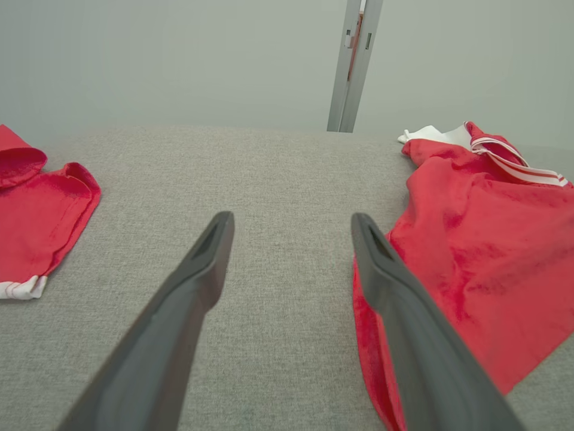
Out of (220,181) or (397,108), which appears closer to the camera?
(220,181)

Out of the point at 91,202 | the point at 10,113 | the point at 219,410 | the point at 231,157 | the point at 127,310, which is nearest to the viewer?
the point at 219,410

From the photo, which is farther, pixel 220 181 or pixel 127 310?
pixel 220 181

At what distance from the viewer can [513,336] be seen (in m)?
0.205

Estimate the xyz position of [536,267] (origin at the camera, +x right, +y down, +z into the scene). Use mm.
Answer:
(205, 43, 237)

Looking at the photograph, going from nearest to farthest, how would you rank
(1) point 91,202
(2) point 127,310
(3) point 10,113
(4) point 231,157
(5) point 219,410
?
(5) point 219,410 → (2) point 127,310 → (1) point 91,202 → (4) point 231,157 → (3) point 10,113

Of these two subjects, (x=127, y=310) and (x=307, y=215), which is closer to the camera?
(x=127, y=310)

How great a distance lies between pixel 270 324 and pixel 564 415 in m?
0.196

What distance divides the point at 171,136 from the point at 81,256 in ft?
0.806

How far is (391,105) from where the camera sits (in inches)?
30.63

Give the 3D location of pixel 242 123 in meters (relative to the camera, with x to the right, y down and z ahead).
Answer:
(-0.119, -0.249, 0.773)

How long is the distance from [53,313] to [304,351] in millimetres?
168

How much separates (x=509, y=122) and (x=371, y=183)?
2.529ft

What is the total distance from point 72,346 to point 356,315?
185 mm

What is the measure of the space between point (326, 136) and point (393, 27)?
0.420 meters

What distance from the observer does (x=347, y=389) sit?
7.00 inches

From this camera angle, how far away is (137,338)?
6.3 centimetres

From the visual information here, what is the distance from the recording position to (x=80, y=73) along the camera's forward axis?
26.30 inches

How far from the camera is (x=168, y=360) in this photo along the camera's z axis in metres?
0.063

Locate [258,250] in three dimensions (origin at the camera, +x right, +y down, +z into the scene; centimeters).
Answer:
(-2.4, 2.9, 24.5)

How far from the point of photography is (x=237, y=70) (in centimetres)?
69.4

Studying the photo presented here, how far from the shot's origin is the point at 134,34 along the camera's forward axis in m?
0.630

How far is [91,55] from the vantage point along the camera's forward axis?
0.646 metres
